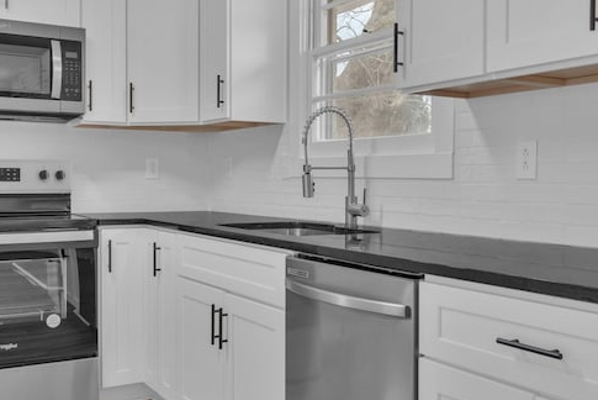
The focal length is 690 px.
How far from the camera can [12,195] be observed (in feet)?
11.8

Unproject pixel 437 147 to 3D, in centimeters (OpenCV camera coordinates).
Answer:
(50, -19, 251)

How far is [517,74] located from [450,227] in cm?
76

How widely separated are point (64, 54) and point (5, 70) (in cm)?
29

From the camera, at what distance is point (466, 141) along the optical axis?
93.9 inches

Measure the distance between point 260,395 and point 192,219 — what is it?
1173 millimetres

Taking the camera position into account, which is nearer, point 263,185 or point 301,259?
point 301,259

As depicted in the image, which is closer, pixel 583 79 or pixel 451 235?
pixel 583 79

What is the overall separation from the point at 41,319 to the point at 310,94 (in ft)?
5.25

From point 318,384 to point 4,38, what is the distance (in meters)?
2.32

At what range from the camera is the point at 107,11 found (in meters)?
3.57

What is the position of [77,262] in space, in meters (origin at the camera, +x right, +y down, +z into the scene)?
(-1.03, 0.29, 3.20)

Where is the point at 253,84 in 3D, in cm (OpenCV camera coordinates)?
(-22, -54, 328)

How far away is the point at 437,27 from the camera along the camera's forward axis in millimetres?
2036

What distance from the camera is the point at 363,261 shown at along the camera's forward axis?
1.85 m

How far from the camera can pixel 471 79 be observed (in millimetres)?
1937

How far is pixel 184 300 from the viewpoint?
301cm

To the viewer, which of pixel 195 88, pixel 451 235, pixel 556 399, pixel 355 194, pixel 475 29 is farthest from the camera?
pixel 195 88

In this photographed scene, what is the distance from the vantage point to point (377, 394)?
1.80 m

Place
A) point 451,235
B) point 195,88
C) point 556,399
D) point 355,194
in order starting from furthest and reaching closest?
point 195,88 → point 355,194 → point 451,235 → point 556,399

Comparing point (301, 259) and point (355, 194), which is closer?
point (301, 259)

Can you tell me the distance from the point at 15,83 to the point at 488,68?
2417 mm

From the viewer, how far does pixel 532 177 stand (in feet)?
7.00
